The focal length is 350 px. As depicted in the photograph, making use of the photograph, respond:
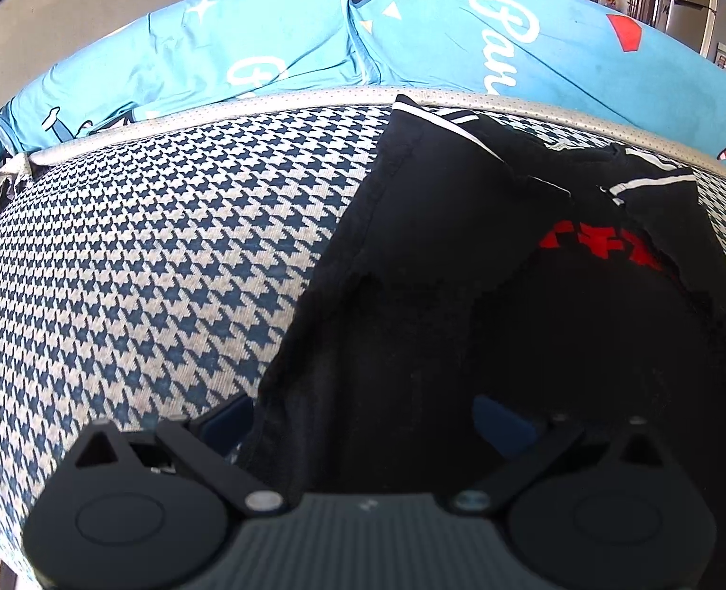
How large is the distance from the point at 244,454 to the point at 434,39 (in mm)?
421

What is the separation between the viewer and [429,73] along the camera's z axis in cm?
34.1

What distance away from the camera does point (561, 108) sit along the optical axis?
0.329 m

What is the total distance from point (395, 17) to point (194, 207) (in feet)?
0.972

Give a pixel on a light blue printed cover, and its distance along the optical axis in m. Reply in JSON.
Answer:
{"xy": [275, 49], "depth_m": 0.335}

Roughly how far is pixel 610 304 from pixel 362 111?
293 millimetres

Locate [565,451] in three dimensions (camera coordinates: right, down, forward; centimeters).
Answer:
(5.0, 3.8, 7.0)

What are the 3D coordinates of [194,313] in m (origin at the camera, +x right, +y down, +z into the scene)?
(-0.107, 0.011, 0.206)

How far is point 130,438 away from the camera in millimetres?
75

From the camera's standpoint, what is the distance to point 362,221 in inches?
8.95

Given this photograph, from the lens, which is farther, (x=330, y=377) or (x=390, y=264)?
(x=390, y=264)

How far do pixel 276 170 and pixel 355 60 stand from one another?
187mm

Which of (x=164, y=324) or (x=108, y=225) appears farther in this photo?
(x=108, y=225)

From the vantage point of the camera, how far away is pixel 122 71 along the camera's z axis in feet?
1.109

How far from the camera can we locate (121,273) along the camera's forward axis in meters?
0.234

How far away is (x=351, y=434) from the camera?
15.1 cm

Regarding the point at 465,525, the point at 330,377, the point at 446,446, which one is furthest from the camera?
the point at 330,377

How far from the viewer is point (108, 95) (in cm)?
35.6
